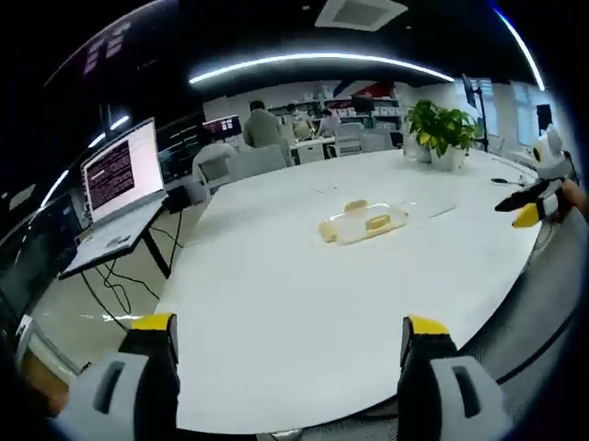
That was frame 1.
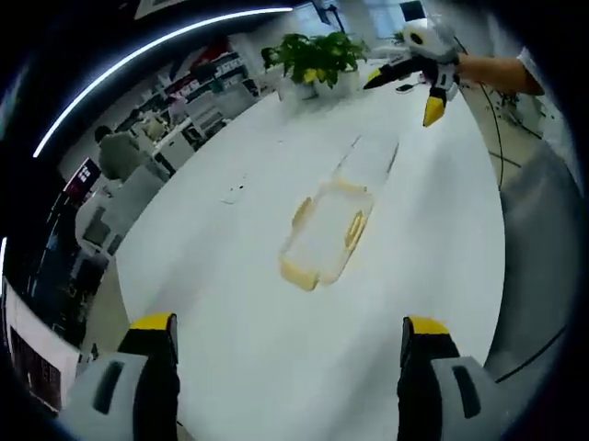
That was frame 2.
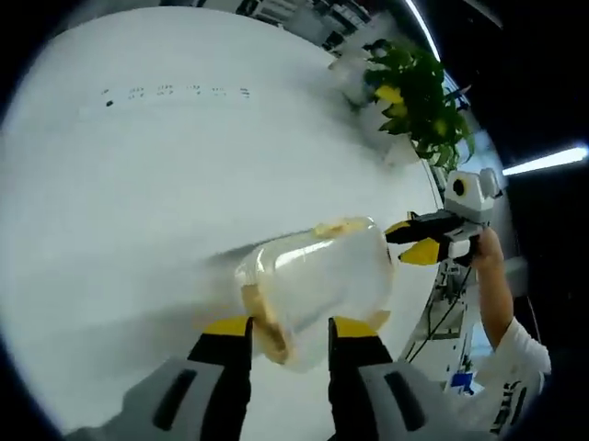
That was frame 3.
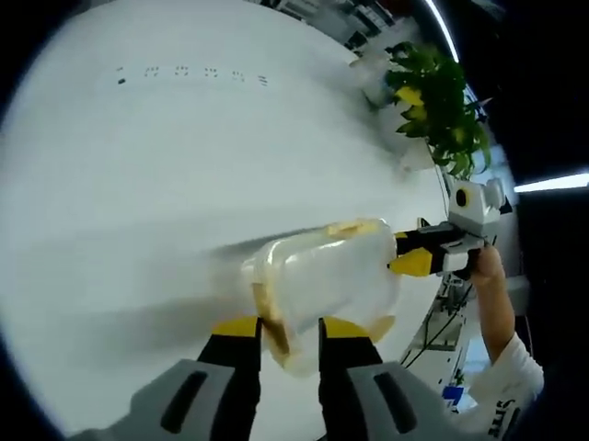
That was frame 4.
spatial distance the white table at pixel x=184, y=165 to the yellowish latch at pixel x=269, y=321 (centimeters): 15.6
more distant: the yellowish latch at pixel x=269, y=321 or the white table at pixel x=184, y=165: white table
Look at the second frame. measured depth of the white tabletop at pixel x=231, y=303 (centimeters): 29.9
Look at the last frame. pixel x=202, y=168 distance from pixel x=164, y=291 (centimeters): 12.0
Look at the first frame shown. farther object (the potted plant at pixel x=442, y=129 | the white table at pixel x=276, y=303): potted plant
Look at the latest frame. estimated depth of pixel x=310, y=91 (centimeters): 30.5
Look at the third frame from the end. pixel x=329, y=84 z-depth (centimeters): 56.2
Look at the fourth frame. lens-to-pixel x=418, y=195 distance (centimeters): 55.4
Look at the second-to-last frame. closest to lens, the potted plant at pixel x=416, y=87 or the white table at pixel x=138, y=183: white table
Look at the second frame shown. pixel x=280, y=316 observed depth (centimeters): 25.8
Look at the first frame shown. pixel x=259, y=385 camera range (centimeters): 15.6
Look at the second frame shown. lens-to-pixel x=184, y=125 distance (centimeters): 242.4
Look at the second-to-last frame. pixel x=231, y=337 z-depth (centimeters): 8.2
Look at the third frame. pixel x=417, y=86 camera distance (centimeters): 26.6
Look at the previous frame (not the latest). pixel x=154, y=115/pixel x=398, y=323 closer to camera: pixel x=154, y=115
